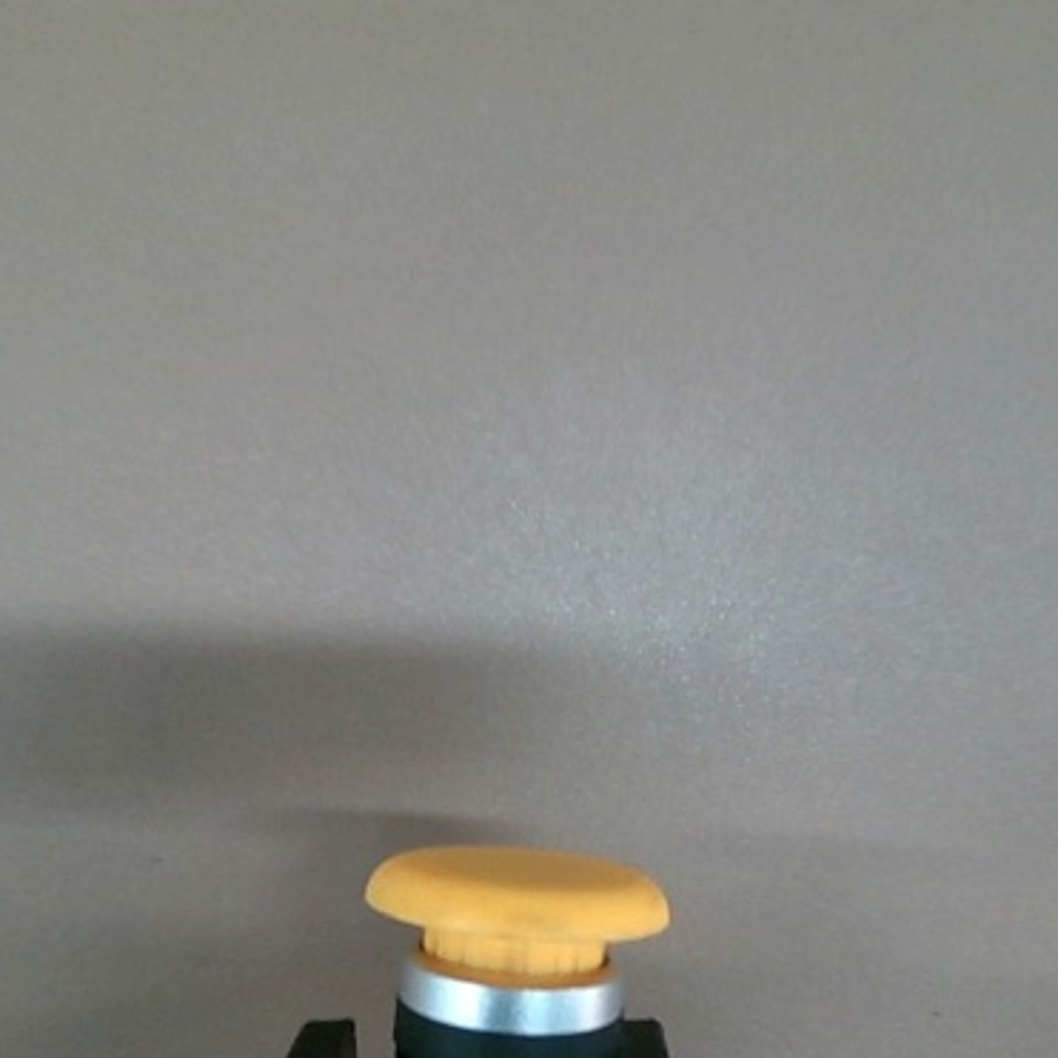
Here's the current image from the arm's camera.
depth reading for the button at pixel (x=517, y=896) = 13.5 centimeters
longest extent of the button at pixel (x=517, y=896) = 3.9 centimeters
